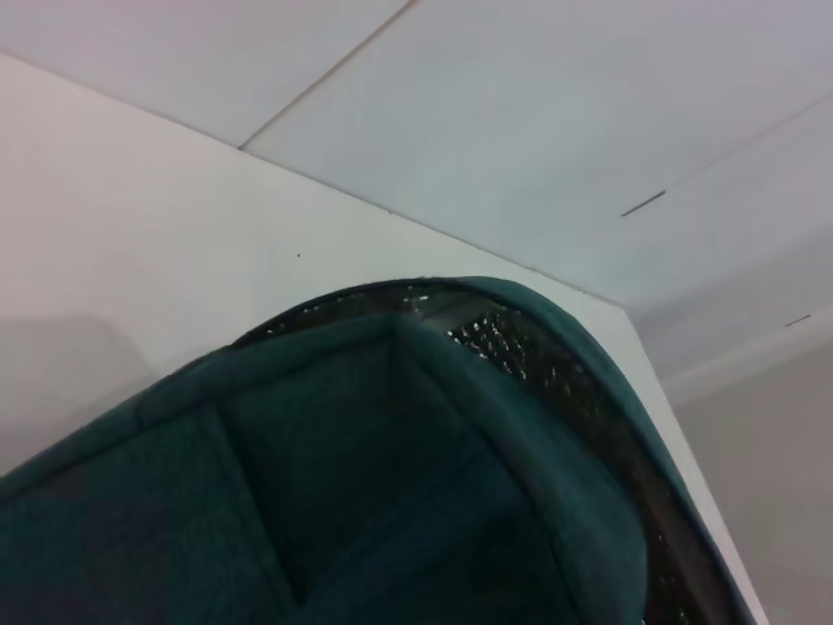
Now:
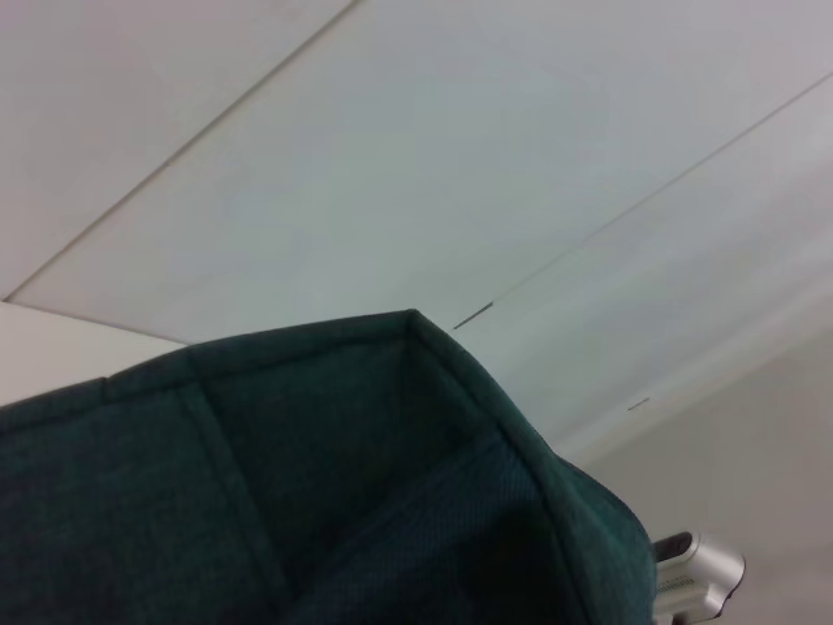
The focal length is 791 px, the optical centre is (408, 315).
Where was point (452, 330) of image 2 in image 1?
[621, 218]
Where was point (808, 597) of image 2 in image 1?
out of view
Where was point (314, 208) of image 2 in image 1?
[512, 77]
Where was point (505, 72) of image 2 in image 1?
out of view
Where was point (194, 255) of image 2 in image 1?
[399, 119]
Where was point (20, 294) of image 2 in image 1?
[251, 144]
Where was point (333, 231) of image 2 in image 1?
[526, 102]
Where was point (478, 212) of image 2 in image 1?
[668, 91]
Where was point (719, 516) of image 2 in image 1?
out of view
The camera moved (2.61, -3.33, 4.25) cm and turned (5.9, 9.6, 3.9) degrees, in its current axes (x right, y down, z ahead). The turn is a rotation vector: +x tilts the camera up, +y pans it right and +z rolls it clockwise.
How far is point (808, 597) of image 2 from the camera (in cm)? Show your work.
Same point in image 1: out of view, so can't triangulate
Depth by eye: about 141.4 cm
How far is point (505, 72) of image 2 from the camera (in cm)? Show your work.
Same point in image 1: out of view, so can't triangulate
Depth by eye: about 42.1 cm
